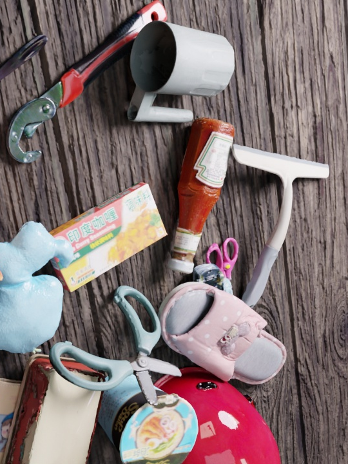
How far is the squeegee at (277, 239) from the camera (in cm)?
86.0
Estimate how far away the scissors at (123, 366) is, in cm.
73.2
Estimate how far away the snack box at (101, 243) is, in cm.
75.9
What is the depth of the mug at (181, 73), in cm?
73.8
